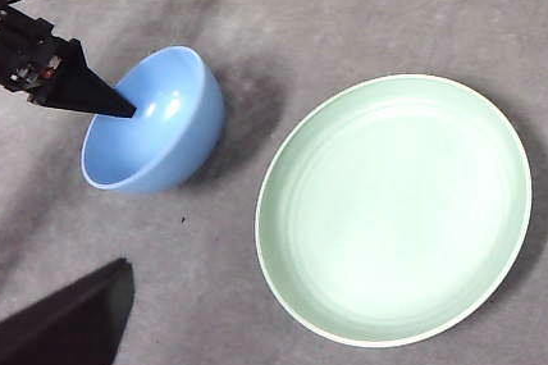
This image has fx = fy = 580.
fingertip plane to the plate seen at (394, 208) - 25.9 centimetres
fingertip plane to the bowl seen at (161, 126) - 39.0 centimetres
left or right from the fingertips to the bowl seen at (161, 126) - left
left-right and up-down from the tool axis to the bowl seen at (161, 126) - left 16.6 centimetres; down 10.9 centimetres
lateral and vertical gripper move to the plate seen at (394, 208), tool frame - right 3.6 centimetres; down 12.3 centimetres
